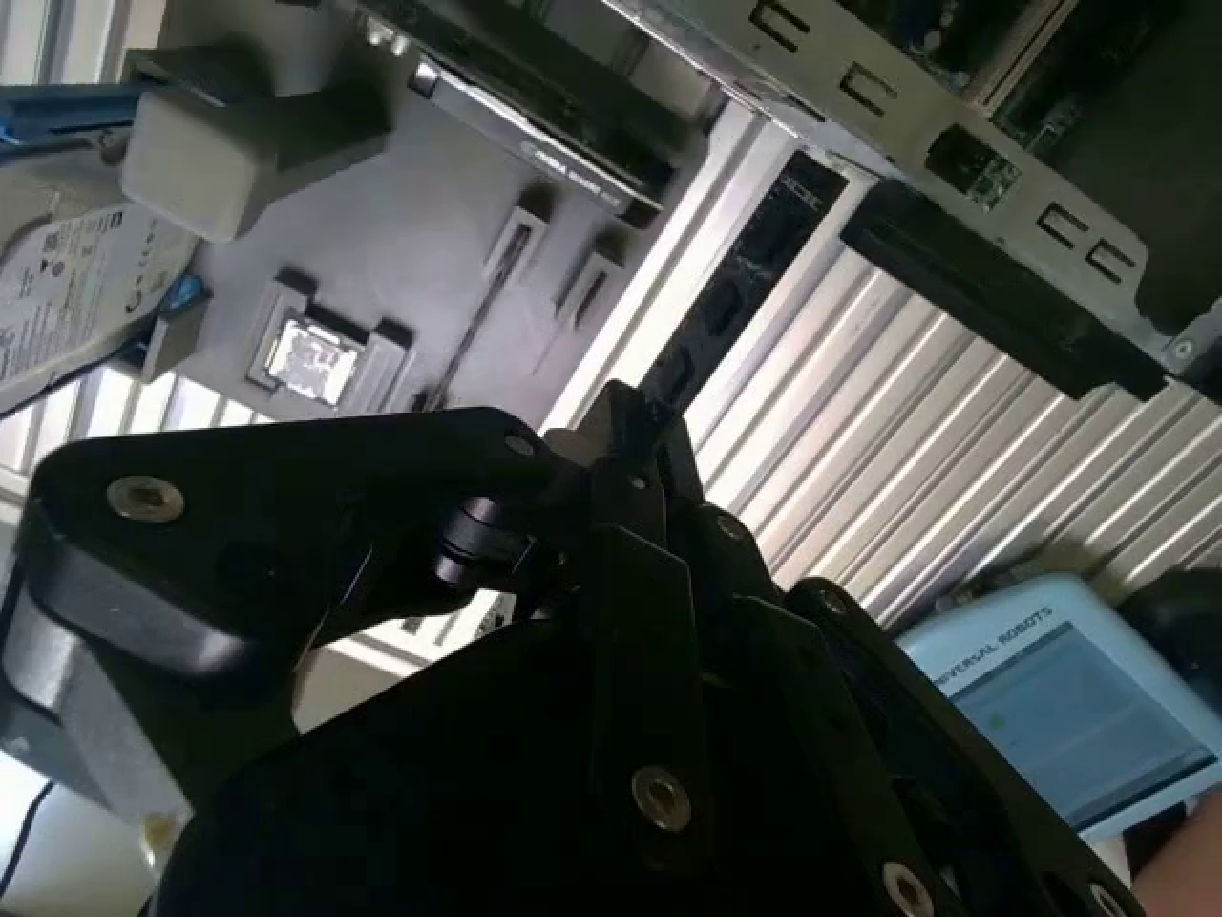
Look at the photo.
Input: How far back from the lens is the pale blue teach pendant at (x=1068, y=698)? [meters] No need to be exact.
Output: Maybe 0.43 m.
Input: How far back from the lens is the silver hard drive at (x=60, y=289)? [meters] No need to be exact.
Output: Maybe 0.24 m.
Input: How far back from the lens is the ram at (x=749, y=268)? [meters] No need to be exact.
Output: Maybe 0.13 m.
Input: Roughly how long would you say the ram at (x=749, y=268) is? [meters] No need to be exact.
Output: 0.05 m, roughly.
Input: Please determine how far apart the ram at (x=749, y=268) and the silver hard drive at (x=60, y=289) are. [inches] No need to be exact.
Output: Somewhere around 9 in.
